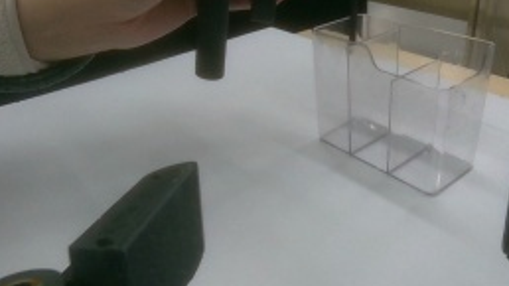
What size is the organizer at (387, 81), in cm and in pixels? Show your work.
True size: about 13.3 cm
Edge pixels: (316, 88), (480, 122)
Size in the image = sqrt((480 - 316)^2 + (122 - 88)^2) = 167 px
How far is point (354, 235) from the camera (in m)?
0.29
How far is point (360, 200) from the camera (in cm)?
31.8
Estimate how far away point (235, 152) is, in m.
0.38
